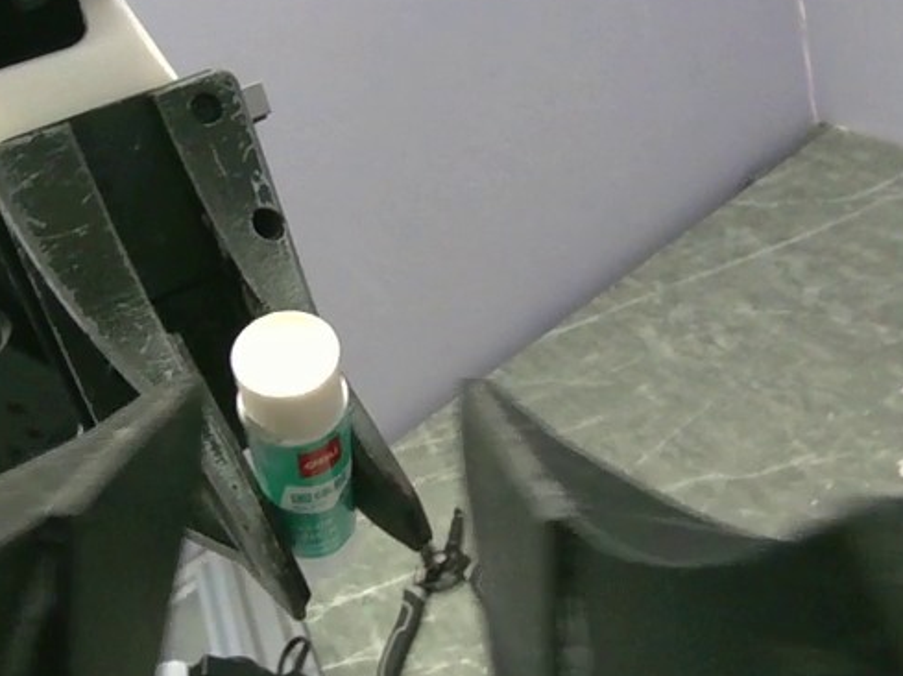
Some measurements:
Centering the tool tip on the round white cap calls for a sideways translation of 8mm to the left.
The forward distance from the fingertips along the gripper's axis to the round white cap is 6mm.
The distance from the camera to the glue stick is 141mm.
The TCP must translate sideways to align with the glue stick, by 7mm to the left.
